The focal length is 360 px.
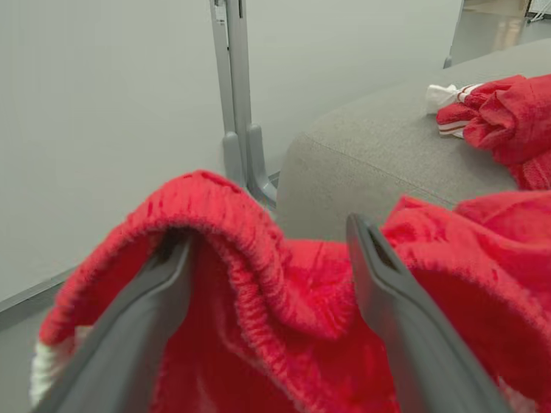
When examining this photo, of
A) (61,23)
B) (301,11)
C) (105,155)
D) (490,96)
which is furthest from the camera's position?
(301,11)

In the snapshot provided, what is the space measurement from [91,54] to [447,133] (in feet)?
1.738

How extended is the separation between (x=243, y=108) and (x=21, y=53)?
415mm

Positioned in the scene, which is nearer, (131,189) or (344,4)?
(131,189)

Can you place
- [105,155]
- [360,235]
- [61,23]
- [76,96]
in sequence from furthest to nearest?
[105,155] > [76,96] > [61,23] > [360,235]

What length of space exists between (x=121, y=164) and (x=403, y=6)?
872mm

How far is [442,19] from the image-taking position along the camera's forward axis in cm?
116.6

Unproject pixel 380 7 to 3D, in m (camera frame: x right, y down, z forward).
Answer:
(0.276, -0.519, 0.943)

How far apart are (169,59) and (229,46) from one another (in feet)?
0.442

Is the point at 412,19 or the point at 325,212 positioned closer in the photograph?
the point at 325,212

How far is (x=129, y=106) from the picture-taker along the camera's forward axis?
620 mm

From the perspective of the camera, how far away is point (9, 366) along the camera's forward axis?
0.582 meters

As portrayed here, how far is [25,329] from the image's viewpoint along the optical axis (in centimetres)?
64.2

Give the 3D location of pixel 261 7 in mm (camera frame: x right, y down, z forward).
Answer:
(-27, -394, 709)

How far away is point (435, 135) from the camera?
0.482 m

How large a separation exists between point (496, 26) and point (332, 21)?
293.6 cm

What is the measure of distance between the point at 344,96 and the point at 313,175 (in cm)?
54.1

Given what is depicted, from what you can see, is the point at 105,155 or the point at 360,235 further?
the point at 105,155

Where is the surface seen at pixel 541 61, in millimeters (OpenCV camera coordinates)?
(555, -302, 751)

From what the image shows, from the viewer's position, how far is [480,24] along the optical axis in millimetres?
3072

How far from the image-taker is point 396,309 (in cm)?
7.9

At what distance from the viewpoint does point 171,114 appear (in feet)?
2.234

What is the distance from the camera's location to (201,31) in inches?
25.64
